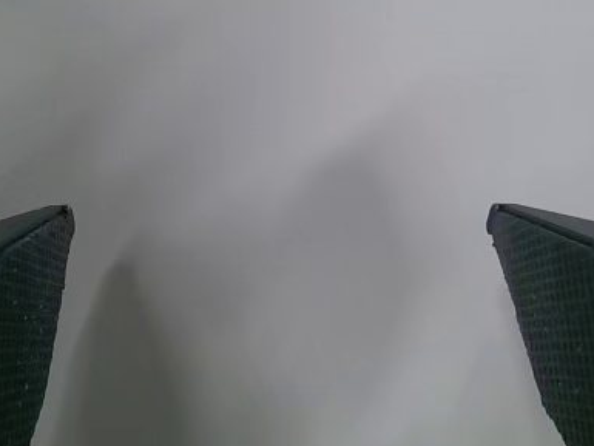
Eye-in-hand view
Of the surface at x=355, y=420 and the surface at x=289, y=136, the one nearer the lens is the surface at x=355, y=420.
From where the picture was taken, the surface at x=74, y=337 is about 4.0 in away.
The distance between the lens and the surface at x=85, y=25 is 5.3 in.
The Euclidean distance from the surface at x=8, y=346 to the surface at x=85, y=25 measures 3.6 in.
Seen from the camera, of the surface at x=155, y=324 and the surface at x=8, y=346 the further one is the surface at x=155, y=324.
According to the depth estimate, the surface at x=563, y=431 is 3.3 in from the camera.
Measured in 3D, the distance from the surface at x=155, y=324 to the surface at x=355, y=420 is 1.5 in.
